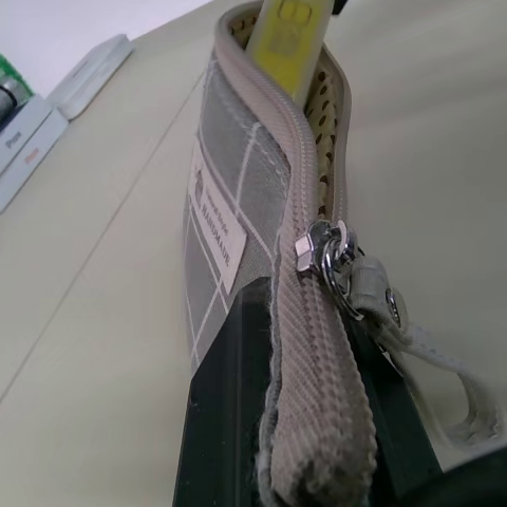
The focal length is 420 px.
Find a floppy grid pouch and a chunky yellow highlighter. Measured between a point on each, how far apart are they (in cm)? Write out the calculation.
Floppy grid pouch: at (264, 216), depth: about 10.7 cm
Chunky yellow highlighter: at (287, 37), depth: about 14.3 cm
Gap in the image plane: about 6.6 cm
Depth gap = 14.3 - 10.7 = 3.6 cm
Distance = sqrt(gap in the image plane^2 + depth gap^2) = sqrt(6.6^2 + 3.6^2) = 7.5 cm
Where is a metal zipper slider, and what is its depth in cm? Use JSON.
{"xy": [327, 248], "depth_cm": 7.0}
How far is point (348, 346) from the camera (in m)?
0.063
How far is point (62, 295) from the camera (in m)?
0.289
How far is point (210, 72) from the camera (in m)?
0.144
